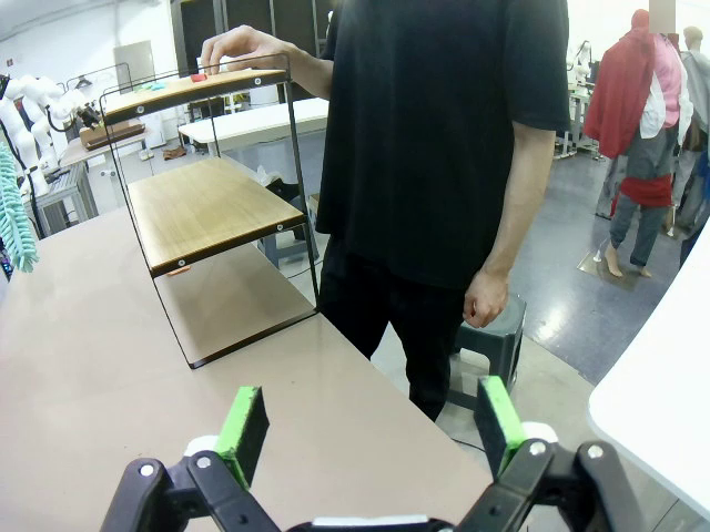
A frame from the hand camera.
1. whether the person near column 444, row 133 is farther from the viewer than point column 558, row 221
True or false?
false
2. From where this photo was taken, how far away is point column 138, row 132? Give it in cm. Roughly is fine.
Point column 138, row 132 sits 201 cm from the camera.
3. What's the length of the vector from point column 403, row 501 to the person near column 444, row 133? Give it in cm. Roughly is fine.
The 3D distance between point column 403, row 501 and the person near column 444, row 133 comes to 46 cm.
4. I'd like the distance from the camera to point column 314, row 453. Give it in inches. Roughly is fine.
The distance between the lens and point column 314, row 453 is 15 in.
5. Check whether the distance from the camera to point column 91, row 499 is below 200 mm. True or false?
false
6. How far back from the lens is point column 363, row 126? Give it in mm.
The z-distance from the camera to point column 363, row 126 is 602 mm.
